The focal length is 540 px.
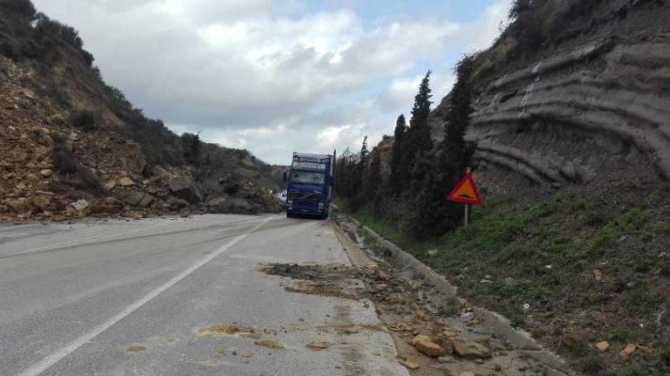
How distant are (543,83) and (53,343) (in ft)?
56.0

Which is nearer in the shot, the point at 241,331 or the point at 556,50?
the point at 241,331

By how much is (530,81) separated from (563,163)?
6.13m

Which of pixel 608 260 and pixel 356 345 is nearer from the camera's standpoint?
pixel 356 345

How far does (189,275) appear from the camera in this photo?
10.1 m

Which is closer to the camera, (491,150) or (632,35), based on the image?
(632,35)

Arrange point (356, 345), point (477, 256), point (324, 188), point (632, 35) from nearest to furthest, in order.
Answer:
point (356, 345) < point (477, 256) < point (632, 35) < point (324, 188)

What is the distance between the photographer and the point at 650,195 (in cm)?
976

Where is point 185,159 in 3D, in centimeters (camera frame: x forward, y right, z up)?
(4800, -1329, 256)

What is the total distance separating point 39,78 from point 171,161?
11057mm

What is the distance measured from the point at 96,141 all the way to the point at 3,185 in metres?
10.1

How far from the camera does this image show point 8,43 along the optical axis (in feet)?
115

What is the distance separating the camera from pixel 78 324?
6.21m

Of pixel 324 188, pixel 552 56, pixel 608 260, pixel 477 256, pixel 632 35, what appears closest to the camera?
pixel 608 260

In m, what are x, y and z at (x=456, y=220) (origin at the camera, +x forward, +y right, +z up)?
(15.66, 3.53, -0.94)

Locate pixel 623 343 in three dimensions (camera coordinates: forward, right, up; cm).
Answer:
(552, 294, -159)

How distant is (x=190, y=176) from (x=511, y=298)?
3675cm

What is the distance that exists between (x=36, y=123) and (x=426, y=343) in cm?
2872

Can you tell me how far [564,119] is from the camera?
1584cm

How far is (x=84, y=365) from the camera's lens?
4.87 m

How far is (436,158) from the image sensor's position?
56.9 ft

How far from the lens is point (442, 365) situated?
5.80m

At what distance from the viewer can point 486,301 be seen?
27.1 feet
